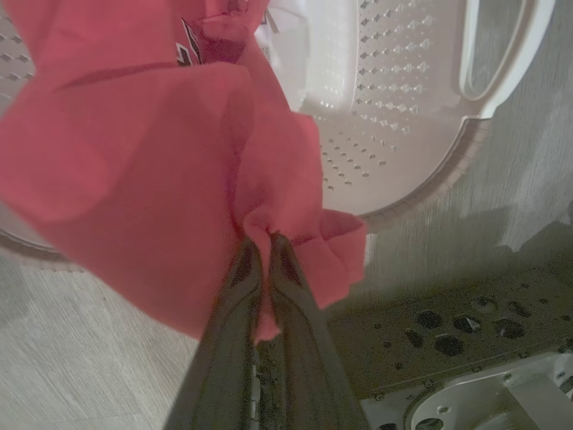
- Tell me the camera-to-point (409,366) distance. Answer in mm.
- That's 306 millimetres.
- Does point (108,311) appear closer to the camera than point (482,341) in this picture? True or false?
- False.
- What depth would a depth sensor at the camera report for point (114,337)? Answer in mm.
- Estimated at 390 millimetres.
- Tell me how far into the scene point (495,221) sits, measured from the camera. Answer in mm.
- Somewhere near 441 millimetres.
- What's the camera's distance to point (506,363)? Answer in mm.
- It's 290 millimetres away.
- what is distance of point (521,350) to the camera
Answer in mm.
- Close to 298 millimetres.
